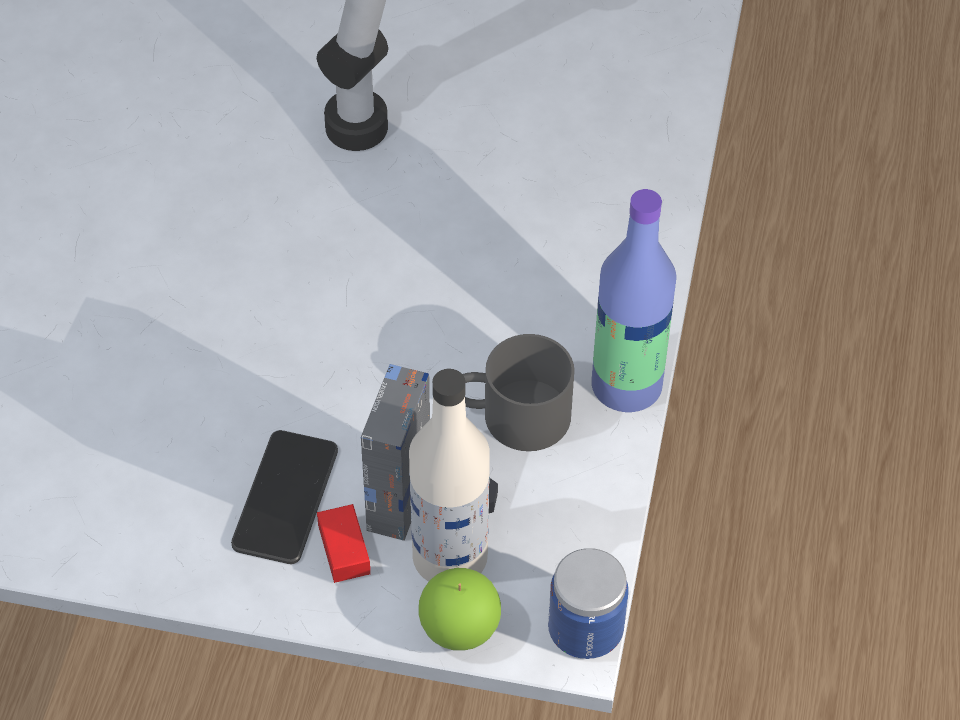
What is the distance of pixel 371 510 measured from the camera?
222.6 cm

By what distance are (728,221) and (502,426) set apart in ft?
4.585

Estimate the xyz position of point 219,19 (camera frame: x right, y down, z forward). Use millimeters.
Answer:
(-314, -410, 2683)

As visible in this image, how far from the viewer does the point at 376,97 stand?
256.3 centimetres

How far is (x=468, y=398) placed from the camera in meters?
2.327

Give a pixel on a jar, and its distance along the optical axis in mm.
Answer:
(588,603), 2104 mm

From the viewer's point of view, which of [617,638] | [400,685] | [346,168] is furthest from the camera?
[400,685]

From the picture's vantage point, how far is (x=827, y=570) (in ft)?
10.595

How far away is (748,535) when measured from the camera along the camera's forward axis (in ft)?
10.706

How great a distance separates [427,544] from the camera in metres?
2.170

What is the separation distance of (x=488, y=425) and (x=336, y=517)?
200 mm

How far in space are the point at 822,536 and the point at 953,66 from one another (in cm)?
99.2

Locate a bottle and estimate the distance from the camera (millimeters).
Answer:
[449, 484], 2072 millimeters

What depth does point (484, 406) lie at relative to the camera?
2.327 metres

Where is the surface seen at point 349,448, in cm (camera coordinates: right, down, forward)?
(-13.6, 9.2, 232.1)

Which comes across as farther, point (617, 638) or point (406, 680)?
point (406, 680)

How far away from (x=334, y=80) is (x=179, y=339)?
341mm

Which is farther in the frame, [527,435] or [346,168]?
[346,168]

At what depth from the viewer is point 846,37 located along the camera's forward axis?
3856mm
